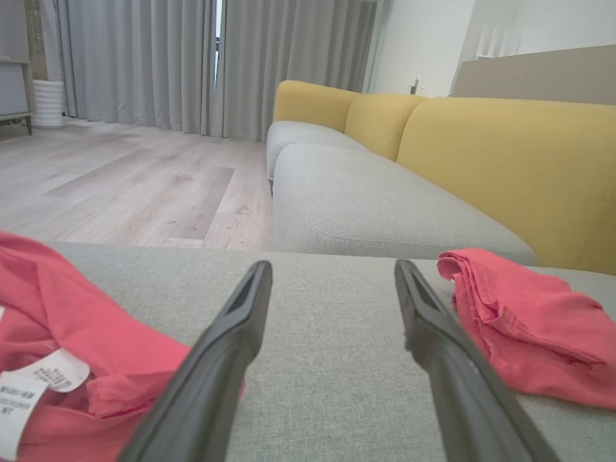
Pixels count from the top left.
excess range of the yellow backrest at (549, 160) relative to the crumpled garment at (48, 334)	54 cm.
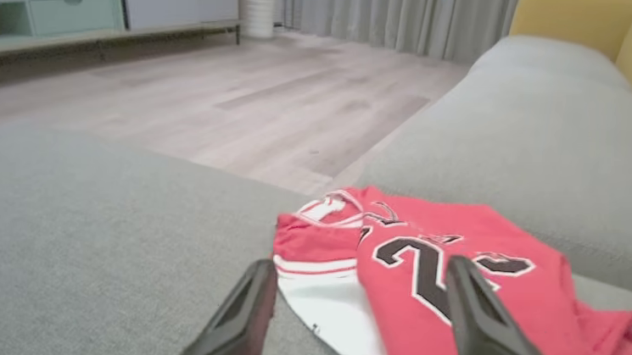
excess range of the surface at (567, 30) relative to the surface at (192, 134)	72 cm.
